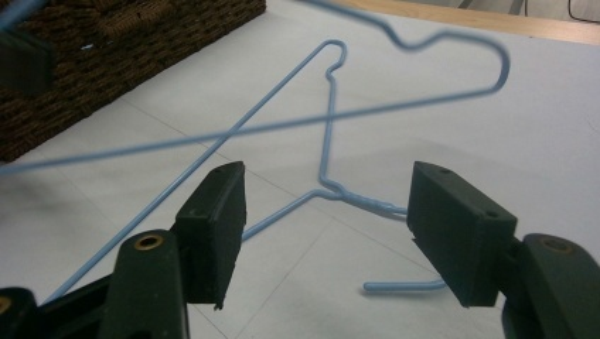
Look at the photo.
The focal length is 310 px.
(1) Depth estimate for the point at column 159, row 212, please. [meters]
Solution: Around 0.222 m.
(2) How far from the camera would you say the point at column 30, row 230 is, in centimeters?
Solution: Around 22.5 cm.
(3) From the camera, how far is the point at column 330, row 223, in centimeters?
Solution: Around 19.7 cm.
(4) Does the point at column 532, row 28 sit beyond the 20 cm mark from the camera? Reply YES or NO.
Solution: YES.
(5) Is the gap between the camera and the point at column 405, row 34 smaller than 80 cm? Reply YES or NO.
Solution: YES.
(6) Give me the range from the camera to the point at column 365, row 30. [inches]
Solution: Around 14.8 in.
